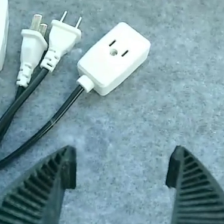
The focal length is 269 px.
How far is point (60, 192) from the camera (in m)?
0.11
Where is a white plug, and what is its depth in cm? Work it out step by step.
Position in the image: (63, 32)
Endpoints: (48, 39), (73, 45)
Size in pixels = sqrt((73 - 48)**2 + (45 - 39)**2) = 26 px
Physical size ~ 1.8 cm
Distance from the camera = focal length * physical size / size in pixels = 269 * 1.8 / 26 = 18.6 cm
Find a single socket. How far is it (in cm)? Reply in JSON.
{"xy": [113, 56], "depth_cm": 18.1}
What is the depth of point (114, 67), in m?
0.18
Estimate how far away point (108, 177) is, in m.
0.17
